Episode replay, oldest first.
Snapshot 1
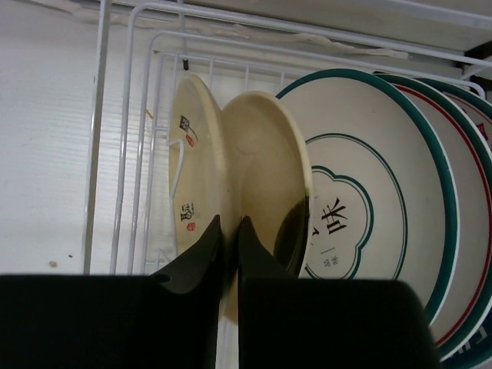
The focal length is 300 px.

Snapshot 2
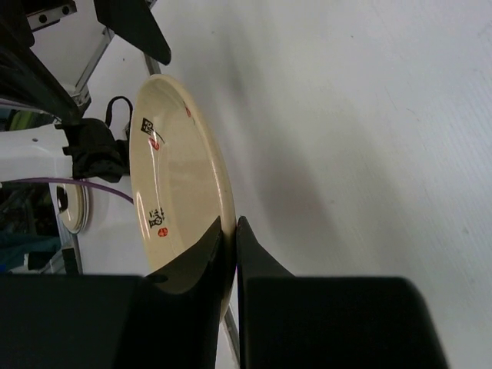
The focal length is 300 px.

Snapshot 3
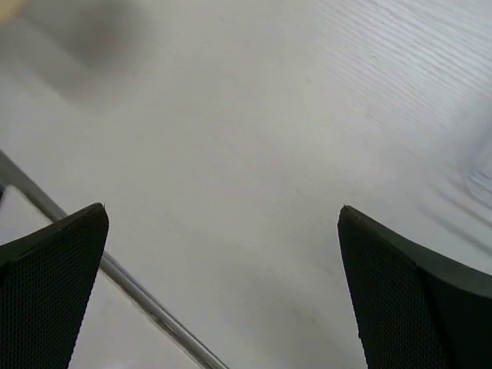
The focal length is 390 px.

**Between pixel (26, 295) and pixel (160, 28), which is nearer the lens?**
pixel (26, 295)

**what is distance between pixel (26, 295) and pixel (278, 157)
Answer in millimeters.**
roughly 308 mm

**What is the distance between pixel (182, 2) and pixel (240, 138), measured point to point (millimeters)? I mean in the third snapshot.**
roughly 165 mm

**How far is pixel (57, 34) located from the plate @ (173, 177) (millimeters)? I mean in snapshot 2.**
roughly 619 mm

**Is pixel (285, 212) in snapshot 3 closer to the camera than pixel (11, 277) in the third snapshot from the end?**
no

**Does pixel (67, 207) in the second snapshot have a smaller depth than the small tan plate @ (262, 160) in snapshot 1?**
no

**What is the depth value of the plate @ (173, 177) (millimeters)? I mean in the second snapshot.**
roughly 204 mm

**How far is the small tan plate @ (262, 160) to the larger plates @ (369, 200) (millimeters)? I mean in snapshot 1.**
roughly 63 mm

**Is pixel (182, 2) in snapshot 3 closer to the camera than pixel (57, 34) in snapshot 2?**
yes

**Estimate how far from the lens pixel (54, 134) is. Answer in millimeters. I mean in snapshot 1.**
roughly 254 mm

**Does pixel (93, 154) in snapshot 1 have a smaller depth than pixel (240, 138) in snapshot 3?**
yes

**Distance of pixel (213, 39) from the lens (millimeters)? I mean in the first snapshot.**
roughly 264 mm

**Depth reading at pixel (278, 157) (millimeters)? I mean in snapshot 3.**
roughly 385 mm

